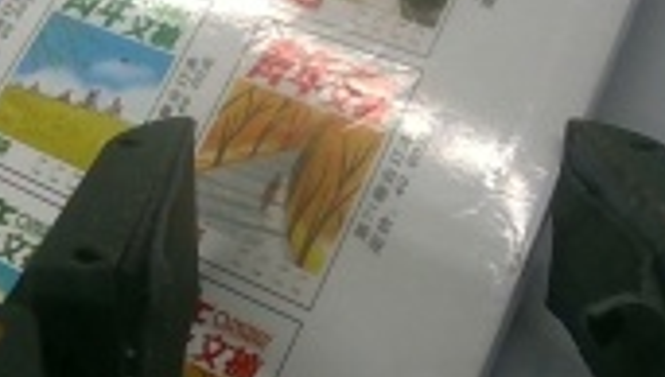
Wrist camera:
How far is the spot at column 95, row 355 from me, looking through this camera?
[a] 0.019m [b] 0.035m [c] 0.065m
c
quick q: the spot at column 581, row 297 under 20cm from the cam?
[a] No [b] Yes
b
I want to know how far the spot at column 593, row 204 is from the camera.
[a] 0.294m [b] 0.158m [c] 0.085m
c
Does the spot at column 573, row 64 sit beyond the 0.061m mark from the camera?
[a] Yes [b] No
a
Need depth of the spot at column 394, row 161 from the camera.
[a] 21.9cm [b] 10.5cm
b
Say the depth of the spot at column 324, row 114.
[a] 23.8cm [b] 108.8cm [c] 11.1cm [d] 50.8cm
c
